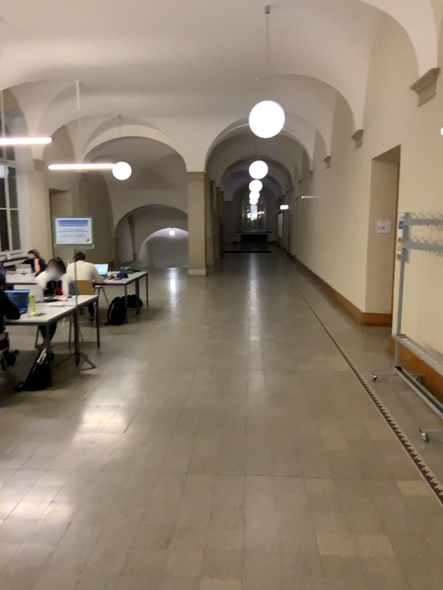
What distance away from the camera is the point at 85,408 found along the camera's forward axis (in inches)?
177

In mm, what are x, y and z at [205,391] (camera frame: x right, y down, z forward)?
(-152, 1033, 4887)

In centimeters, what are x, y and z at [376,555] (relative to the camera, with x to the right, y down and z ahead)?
(81, 139, 254)

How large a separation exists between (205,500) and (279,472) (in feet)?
2.00

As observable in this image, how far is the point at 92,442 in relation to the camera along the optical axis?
150 inches

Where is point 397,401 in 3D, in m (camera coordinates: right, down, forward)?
(1.66, 1.06, 4.60)

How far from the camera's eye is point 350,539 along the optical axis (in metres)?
2.67

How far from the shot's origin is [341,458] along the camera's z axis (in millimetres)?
3580

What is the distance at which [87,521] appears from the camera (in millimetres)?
2822

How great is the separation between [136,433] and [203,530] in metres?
1.37

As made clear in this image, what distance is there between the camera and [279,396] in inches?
188

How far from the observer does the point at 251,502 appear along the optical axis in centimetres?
302

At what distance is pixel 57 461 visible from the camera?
3.53m

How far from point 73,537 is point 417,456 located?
7.96 feet

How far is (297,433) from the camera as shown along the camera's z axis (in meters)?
4.01
